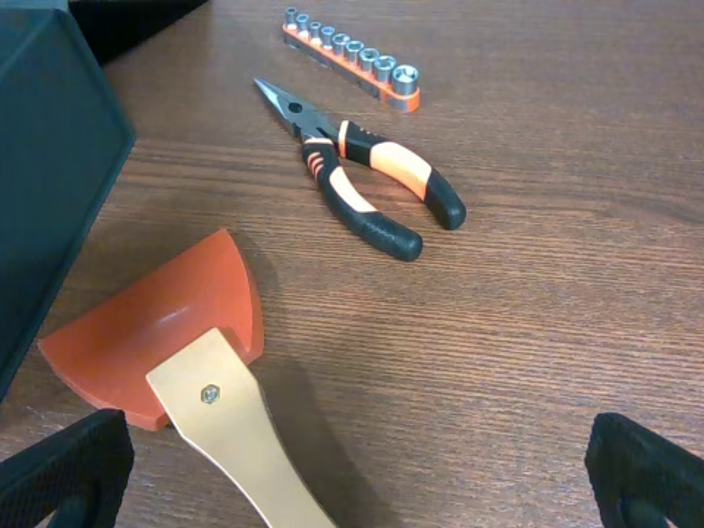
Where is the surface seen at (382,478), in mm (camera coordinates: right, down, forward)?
(12, 82, 180)

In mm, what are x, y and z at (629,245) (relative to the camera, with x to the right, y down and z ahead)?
(138, -9, 232)

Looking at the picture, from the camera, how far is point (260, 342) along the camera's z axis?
0.209 meters

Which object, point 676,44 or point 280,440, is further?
point 676,44

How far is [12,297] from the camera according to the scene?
204 mm

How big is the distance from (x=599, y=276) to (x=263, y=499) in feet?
0.579

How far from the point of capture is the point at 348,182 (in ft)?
0.794

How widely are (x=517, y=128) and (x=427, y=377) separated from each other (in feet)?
0.545

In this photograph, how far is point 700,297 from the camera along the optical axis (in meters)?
0.215

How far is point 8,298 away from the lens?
20.1 centimetres

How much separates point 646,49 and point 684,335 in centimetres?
21.9

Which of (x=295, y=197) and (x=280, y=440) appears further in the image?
(x=295, y=197)

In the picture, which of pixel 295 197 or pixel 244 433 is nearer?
pixel 244 433

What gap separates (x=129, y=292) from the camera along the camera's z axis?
0.224m

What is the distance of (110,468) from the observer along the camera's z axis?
0.293 feet

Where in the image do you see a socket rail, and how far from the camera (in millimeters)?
(351, 57), 302 millimeters

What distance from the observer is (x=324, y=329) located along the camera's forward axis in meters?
0.216

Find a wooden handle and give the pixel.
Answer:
(188, 368)

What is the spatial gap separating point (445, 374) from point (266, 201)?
13.2cm
